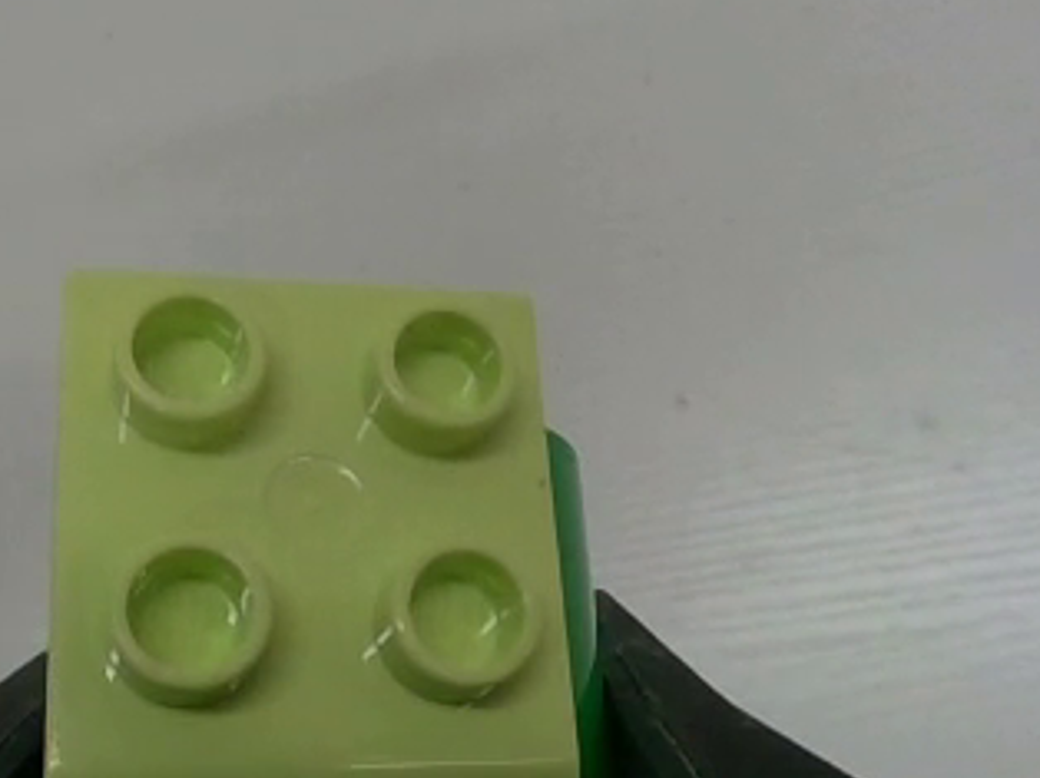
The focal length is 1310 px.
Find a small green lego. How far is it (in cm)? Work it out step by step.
Position in the image: (312, 776)
Opposite edges: (50, 658), (570, 678)
Size in pixels = sqrt((570 - 50)^2 + (678 - 658)^2) = 520 px
Actual size: about 3.9 cm
Distance = focal length * actual size / size in pixels = 1310 * 3.9 / 520 = 9.8 cm
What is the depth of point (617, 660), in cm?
11.7
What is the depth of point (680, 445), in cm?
33.9
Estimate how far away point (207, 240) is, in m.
0.392
